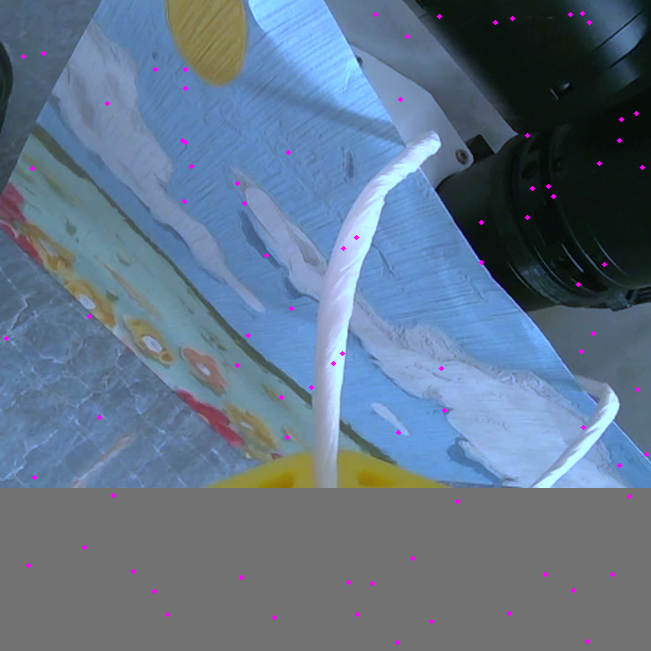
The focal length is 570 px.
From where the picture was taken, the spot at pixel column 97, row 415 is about 0.313 m away.
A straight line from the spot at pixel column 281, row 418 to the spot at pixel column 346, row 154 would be 0.179 m long.
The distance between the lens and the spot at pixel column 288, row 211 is 0.155 m.
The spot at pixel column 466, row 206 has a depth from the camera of 0.188 m.
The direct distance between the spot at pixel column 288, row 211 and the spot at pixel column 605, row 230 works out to 0.084 m.
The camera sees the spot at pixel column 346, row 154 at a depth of 0.129 m.
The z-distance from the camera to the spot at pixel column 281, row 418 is 0.271 m.
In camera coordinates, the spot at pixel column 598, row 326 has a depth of 0.239 m.
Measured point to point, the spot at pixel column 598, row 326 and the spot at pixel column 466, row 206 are 0.097 m apart.
